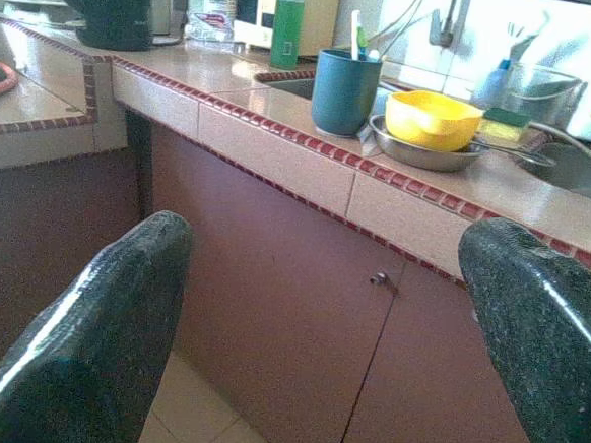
Of the surface at [325, 91] and the surface at [580, 355], the shallower in depth is the surface at [580, 355].
In camera coordinates, the surface at [546, 310] has a depth of 6.7 cm.
The difference in camera distance, the surface at [244, 123] minus the surface at [442, 237], is 14.2 cm.
The surface at [560, 110] appears at a camera distance of 69.8 cm.
